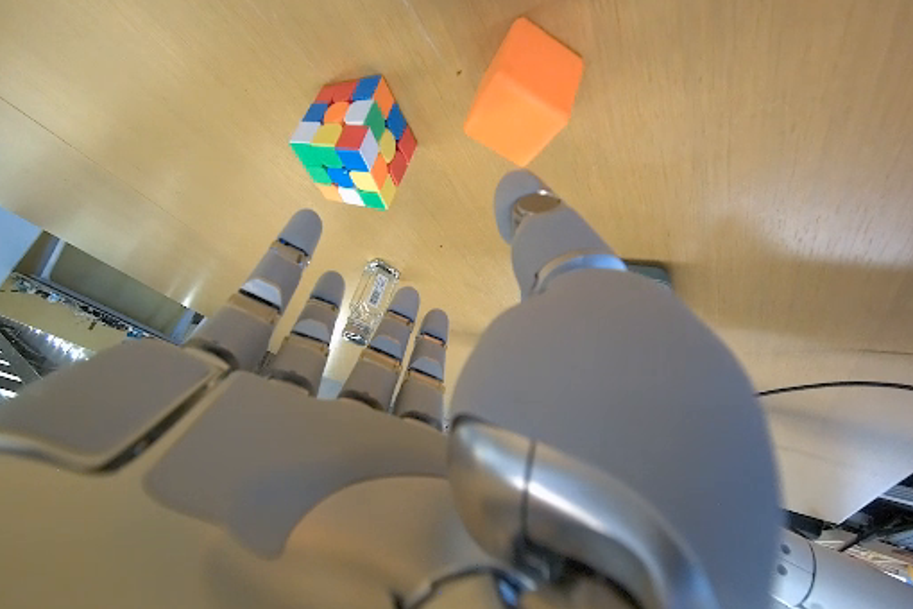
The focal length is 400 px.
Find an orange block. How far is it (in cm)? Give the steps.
Pixel: (521, 90)
Opposite edges: (486, 71), (569, 118)
Span in the image = √((569 - 486)² + (118 - 71)²) = 95 px
Real span ≈ 4.6 cm
Depth = focal length · real span / span in the image = 400 · 4.6 / 95 = 19.4 cm
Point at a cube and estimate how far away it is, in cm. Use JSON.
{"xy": [353, 140], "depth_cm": 25.1}
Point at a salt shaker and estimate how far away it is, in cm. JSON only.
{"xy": [376, 294], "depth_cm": 49.9}
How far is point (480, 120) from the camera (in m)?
0.215
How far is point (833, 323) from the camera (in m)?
0.325
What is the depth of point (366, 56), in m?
0.258
